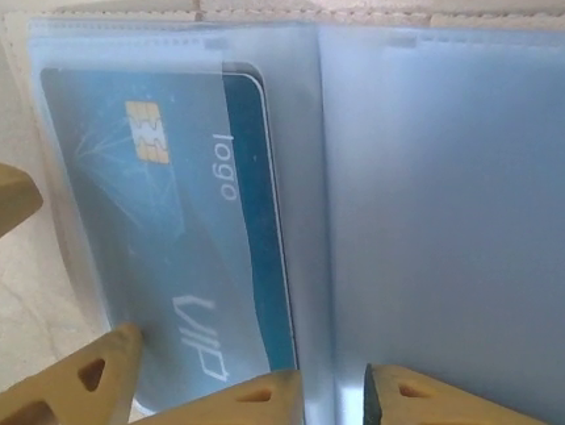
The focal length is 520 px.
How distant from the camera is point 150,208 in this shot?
10.8 cm

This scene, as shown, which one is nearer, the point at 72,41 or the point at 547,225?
the point at 547,225

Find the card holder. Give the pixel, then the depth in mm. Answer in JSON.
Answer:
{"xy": [442, 1], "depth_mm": 67}

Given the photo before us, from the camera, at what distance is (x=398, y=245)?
0.08 m

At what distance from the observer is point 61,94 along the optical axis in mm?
113

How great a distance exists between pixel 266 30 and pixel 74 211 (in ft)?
0.26

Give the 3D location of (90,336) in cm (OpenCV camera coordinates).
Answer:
(-6.1, 4.0, 17.3)

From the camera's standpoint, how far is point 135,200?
0.11 m

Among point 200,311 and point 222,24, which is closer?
point 222,24

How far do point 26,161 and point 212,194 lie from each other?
8.6 centimetres

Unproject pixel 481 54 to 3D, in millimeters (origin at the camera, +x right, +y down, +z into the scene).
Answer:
(26, -20, 64)

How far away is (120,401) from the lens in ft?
0.35

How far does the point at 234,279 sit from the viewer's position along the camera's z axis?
100mm

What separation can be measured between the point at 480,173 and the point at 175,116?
0.173ft

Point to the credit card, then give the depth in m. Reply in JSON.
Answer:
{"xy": [199, 233], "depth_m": 0.101}

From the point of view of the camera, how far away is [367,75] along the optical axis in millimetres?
75

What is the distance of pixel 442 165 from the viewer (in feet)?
0.24

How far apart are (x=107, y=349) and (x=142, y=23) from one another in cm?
6.6

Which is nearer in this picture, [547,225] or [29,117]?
[547,225]
